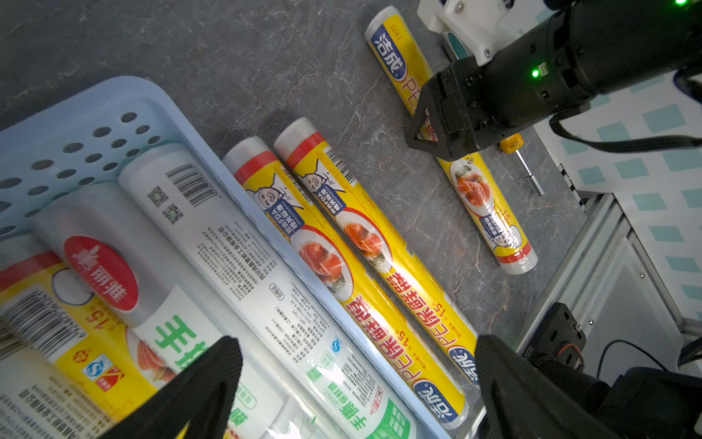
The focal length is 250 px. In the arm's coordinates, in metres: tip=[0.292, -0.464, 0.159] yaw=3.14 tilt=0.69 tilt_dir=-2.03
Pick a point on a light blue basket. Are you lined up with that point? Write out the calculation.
Light blue basket: at (71, 147)
Going straight down, the gripper lands at: (309, 303)
Error right in the picture ≈ -0.130 m
Error up in the picture ≈ 0.087 m
Picture right, in the arm's axes = (cos(yaw), sin(yaw)) = (cos(3.14), sin(3.14)) = (-1.000, 0.002)
Picture up, in the arm's axes = (-sin(yaw), cos(yaw)) = (-0.002, -1.000)
Move = error right × picture right + error up × picture up = -0.130 × (-1.000, 0.002) + 0.087 × (-0.002, -1.000) = (0.130, -0.087) m
Target = tip + move = (0.292, -0.464) + (0.130, -0.087) = (0.422, -0.551) m
Length of the move = √(0.130² + (-0.087)²) = 0.156 m
Lined up (within 0.02 m)? 0.156 ≥ 0.02, so no
